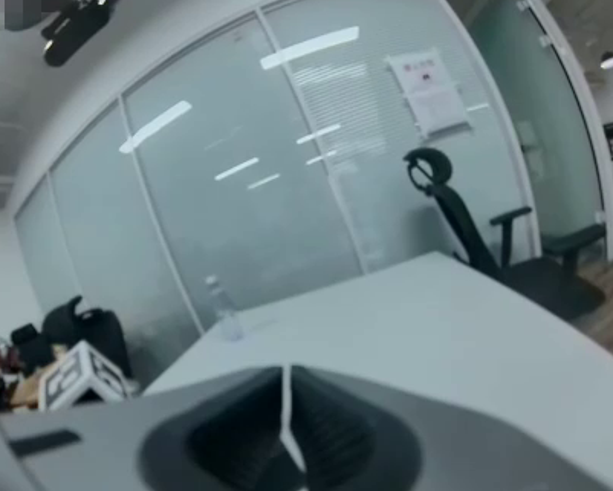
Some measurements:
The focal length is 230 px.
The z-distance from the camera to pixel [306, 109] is 112.7cm.
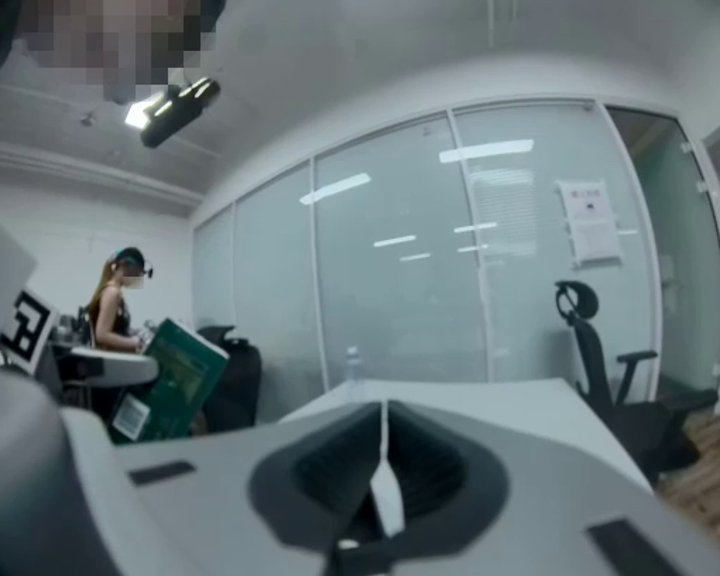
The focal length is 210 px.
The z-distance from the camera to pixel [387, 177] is 132.5cm.
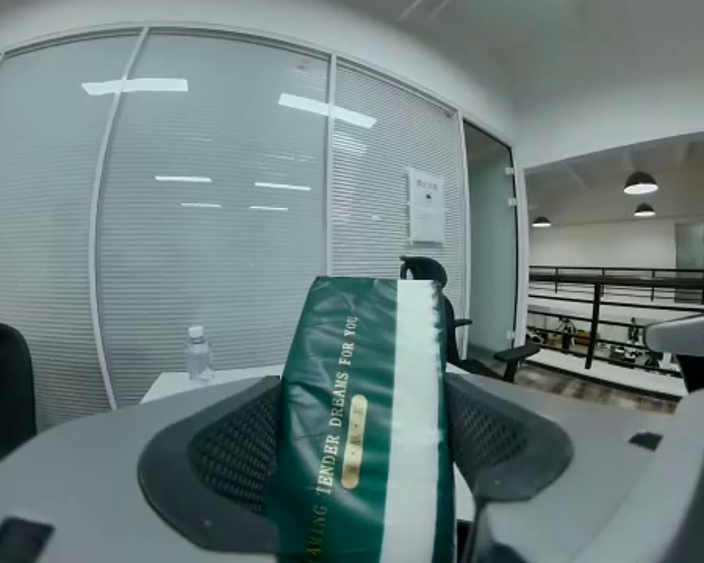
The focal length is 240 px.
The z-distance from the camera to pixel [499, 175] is 205.1cm.
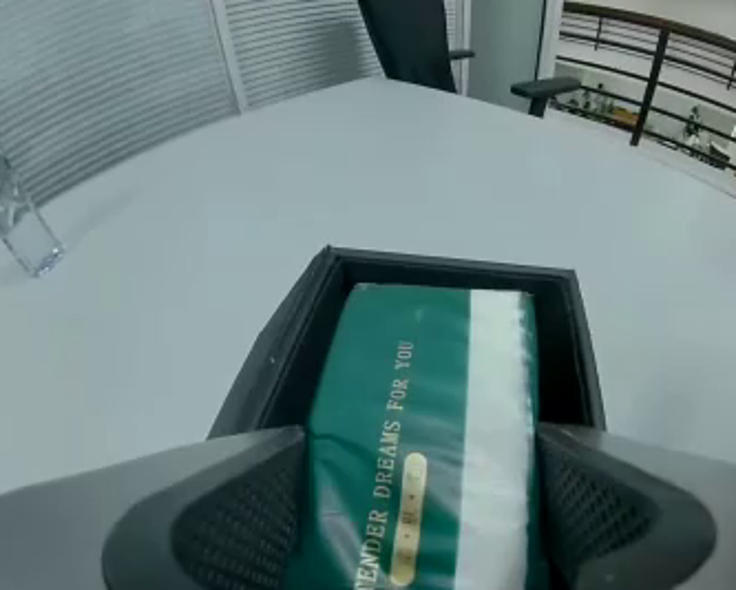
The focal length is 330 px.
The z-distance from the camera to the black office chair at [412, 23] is 65.9cm.
